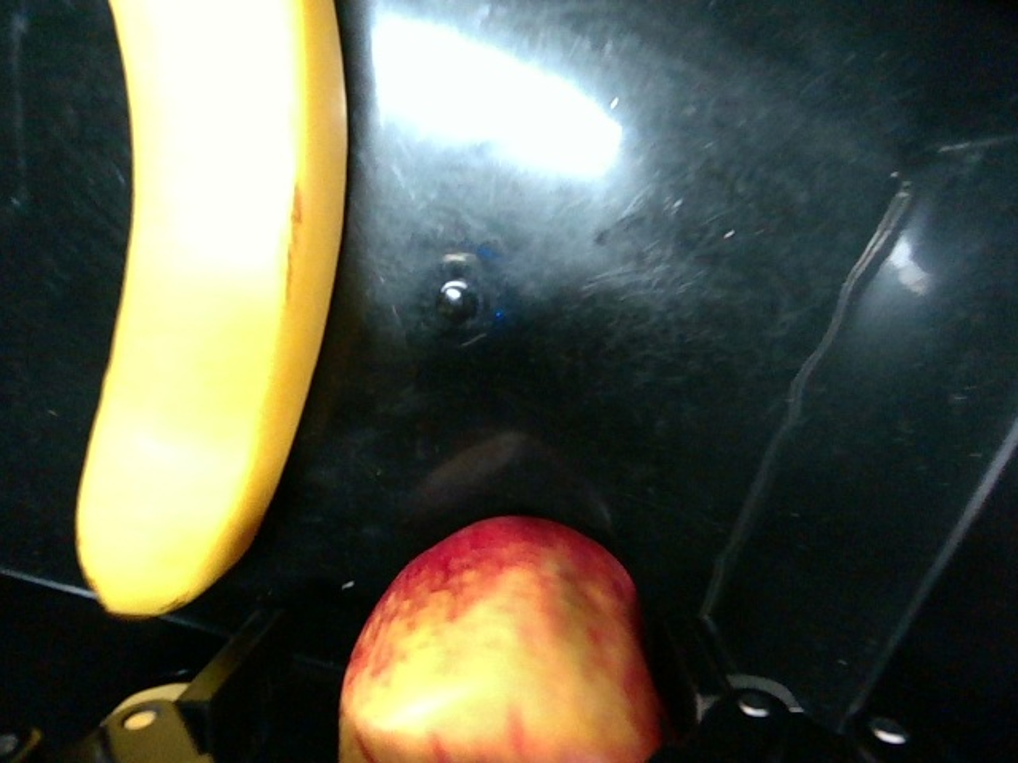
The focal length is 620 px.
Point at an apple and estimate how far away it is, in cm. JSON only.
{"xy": [500, 650], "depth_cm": 11.0}
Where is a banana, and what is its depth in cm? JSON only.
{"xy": [234, 80], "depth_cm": 10.1}
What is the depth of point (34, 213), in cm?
14.0
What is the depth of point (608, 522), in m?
0.162
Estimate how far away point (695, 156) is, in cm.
14.0
